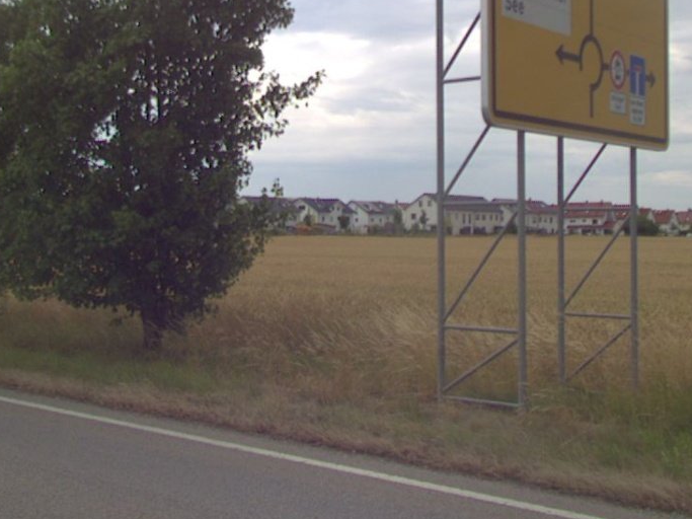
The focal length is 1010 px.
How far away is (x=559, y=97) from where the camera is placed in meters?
10.2

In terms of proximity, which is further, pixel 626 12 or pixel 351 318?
pixel 351 318

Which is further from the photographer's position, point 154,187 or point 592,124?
point 154,187

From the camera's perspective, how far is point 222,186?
37.5ft

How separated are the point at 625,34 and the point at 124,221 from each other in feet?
17.7

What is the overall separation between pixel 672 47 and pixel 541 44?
9.07ft

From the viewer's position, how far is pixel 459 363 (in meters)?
10.2

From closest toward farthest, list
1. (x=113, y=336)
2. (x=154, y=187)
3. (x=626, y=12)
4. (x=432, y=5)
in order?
(x=432, y=5)
(x=626, y=12)
(x=154, y=187)
(x=113, y=336)

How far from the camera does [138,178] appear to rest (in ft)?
37.3

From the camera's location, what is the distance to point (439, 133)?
8502mm

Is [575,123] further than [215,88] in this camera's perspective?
No

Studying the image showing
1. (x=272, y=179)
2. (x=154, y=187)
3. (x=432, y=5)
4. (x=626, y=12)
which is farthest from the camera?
(x=272, y=179)

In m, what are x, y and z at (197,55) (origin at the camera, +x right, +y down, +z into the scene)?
(-1.73, -2.31, 11.59)

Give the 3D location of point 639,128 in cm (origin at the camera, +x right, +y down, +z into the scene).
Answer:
(275, -120, 964)

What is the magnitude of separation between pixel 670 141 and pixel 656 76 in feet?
2.19

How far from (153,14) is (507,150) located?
509 centimetres

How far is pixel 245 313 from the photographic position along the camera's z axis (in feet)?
50.5

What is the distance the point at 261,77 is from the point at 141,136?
1.85 metres

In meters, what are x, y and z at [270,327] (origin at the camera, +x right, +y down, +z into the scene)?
(-1.13, 0.98, 15.01)

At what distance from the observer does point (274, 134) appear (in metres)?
12.6

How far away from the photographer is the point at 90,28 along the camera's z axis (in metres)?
12.0

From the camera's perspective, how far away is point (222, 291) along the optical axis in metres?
11.8

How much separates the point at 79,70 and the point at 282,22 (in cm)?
343
